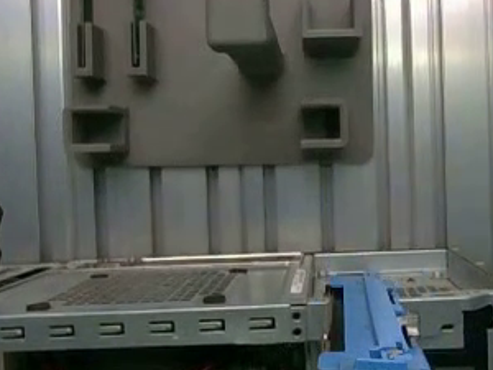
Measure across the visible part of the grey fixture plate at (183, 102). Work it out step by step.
True size ≈ 20.2 cm
Opposite edges: (72, 6), (371, 0)
Size in pixels = √((371 − 72)² + (6 − 0)²) = 299 px
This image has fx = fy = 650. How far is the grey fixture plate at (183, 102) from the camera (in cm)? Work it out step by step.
Depth = focal length × true size / size in pixels = 650 × 20.2 / 299 = 43.9 cm
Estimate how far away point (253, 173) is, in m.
0.453
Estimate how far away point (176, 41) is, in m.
0.444
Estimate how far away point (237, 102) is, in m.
0.446
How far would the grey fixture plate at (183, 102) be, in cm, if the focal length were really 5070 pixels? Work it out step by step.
Depth = focal length × true size / size in pixels = 5070 × 20.2 / 299 = 342.5 cm
